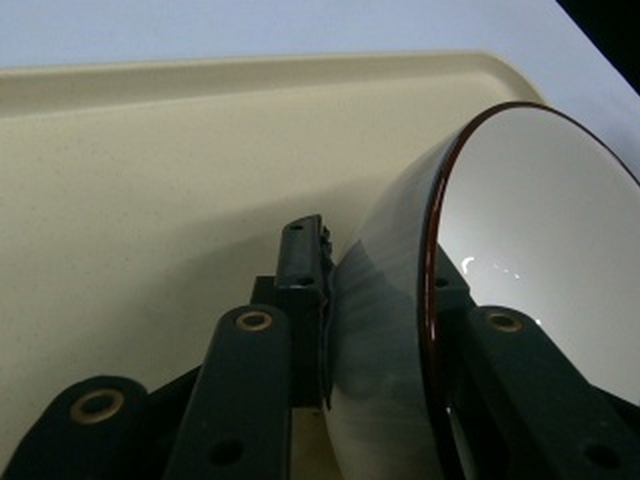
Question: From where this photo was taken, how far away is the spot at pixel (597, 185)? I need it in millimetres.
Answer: The depth is 168 mm.

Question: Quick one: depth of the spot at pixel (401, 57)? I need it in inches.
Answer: Roughly 8.5 in.

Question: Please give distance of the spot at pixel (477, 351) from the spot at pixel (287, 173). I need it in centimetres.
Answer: The distance is about 10.7 cm.

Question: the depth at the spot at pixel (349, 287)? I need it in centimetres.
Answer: Around 9.5 cm.

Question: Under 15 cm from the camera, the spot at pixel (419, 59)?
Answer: No

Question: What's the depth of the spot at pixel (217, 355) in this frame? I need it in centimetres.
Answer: 6.4 cm or so.

